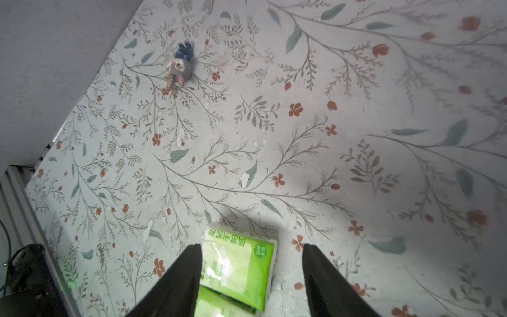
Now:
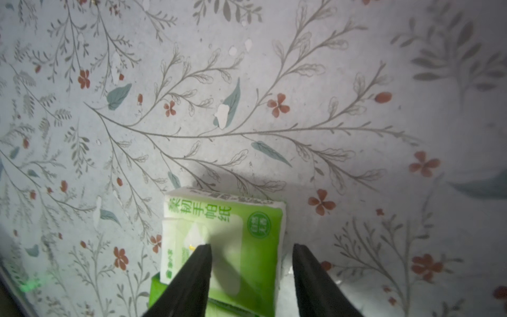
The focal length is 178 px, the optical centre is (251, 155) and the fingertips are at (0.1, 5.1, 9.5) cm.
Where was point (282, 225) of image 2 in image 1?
[274, 254]
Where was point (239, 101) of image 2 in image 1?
[255, 173]
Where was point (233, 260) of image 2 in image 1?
[243, 271]
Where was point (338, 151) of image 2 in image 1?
[310, 213]
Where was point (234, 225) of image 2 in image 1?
[247, 249]
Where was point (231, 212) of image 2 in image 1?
[246, 241]
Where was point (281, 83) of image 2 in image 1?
[281, 167]
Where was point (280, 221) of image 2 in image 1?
[273, 251]
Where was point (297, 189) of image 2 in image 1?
[285, 232]
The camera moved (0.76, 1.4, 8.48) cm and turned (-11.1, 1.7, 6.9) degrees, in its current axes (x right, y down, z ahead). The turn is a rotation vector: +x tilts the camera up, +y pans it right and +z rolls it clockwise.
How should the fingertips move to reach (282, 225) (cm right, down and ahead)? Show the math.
Match in image 1: (274, 254)
Lens distortion: small, but non-square pixels can throw off triangulation
Depth by eye ≈ 9.5 cm
Right of the camera ≈ 1.7 cm
Down from the camera ≈ 3.5 cm
Offset = (right, down, depth) − fingertips = (1.7, 3.5, 9.5) − (0.1, 5.1, 9.5) = (1.6, -1.6, 0.0) cm
Between the fingers? maybe
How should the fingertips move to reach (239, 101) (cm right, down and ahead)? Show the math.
Match in image 1: (255, 173)
Lens distortion: small, but non-square pixels can throw off triangulation
Depth by eye ≈ 12.5 cm
Right of the camera ≈ -0.8 cm
Down from the camera ≈ -3.5 cm
Offset = (right, down, depth) − fingertips = (-0.8, -3.5, 12.5) − (0.1, 5.1, 9.5) = (-0.9, -8.6, 3.0) cm
Between the fingers? no
